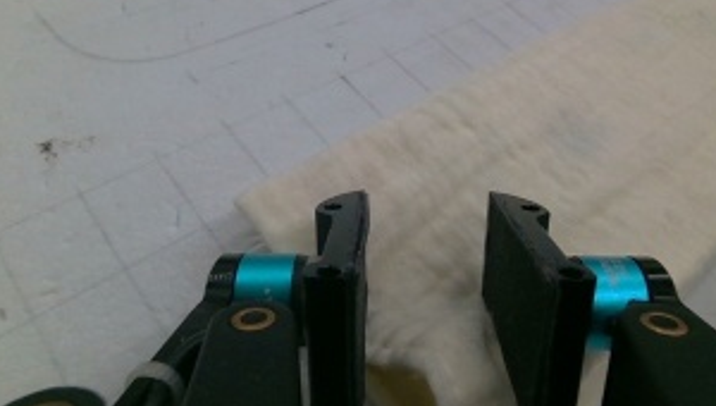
From where the picture was taken, pixel <416, 316> is about 9.6 cm away.
In this photo, of the cream cloth at <588, 165> and pixel <409, 232>, the one closer to the camera is pixel <409, 232>.
The distance from the camera to pixel <526, 294> comes out to 7.8 cm.
Seen from the camera, pixel <437, 41> lies at a depth of 17.8 cm.
